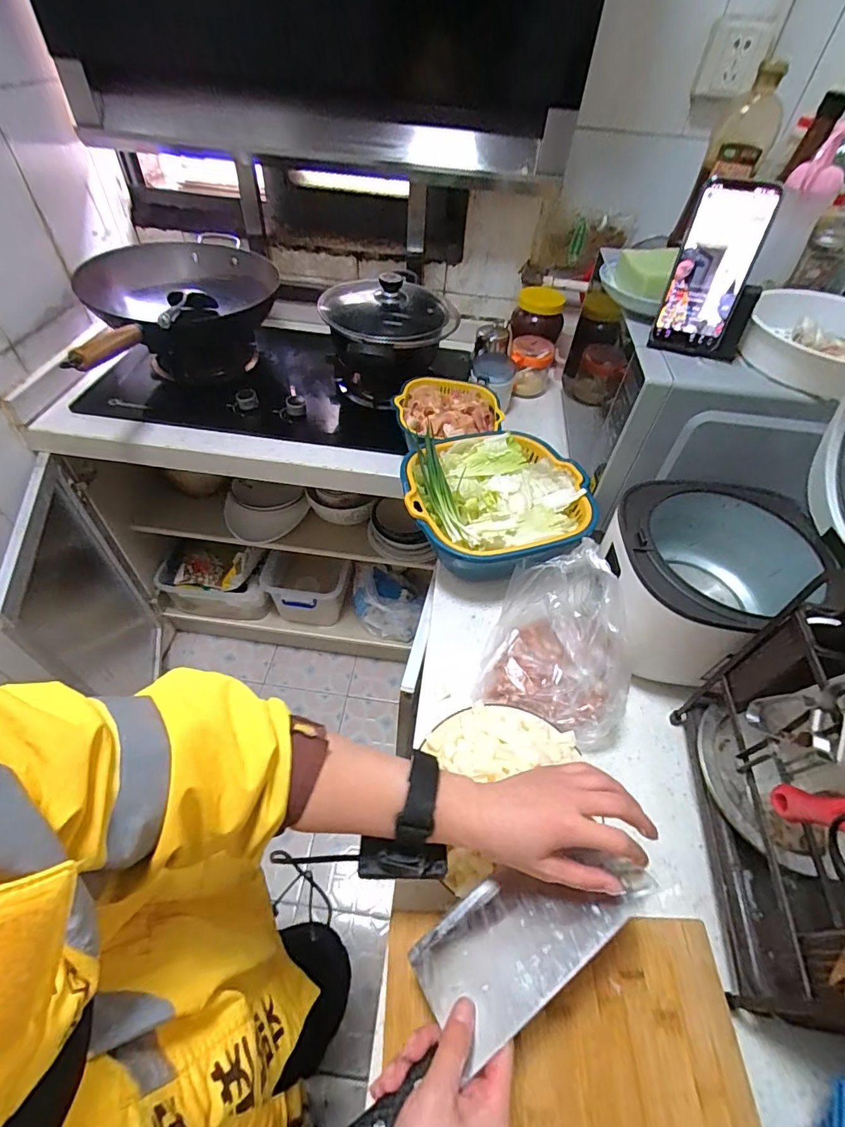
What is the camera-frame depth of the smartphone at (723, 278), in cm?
52.8
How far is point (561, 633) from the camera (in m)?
0.486
